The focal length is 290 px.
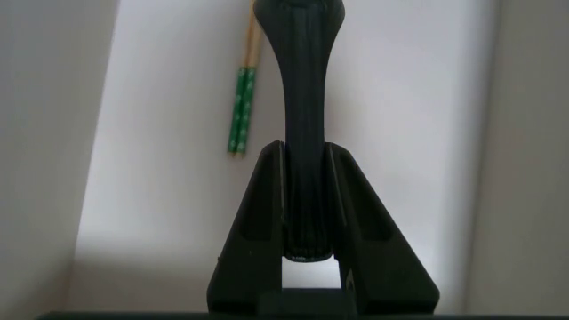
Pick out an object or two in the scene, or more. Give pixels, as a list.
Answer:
- black utensil [302, 133]
- chopsticks [239, 112]

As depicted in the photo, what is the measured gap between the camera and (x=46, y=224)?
8.30 inches

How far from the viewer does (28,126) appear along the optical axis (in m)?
0.180

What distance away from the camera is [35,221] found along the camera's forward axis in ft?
0.663

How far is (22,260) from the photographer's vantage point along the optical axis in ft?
0.645

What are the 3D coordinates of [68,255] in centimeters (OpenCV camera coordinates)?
(-17.5, 7.9, 23.6)

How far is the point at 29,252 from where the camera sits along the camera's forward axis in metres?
0.201

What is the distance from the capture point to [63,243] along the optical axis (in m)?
0.229

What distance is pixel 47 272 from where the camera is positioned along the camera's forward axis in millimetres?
218

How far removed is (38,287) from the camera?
0.212m

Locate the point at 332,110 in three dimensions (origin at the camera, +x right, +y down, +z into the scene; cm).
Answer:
(3.8, -3.6, 21.4)
